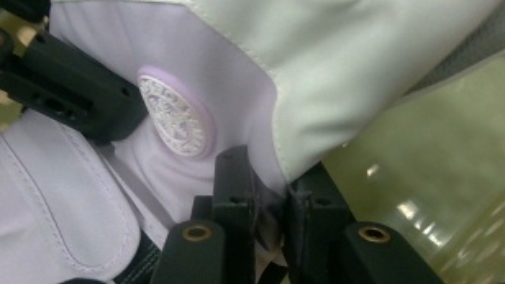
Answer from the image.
how big is the round embroidered badge lengthwise
In inches, please.
The longest visible dimension of the round embroidered badge is 0.8 in.

Depth estimate for the round embroidered badge, please. In inches, please.
From the lens, the round embroidered badge is about 3.4 in away.

